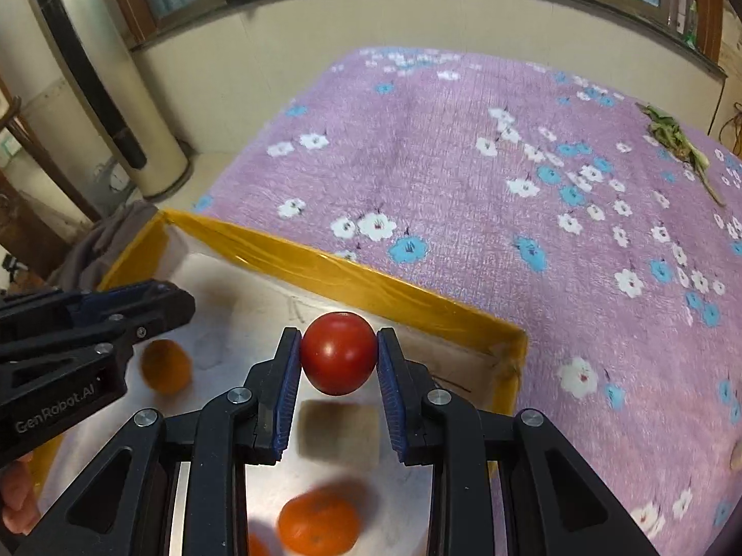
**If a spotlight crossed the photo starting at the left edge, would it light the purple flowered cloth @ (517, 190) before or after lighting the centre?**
After

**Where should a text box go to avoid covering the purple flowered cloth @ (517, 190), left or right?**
Left

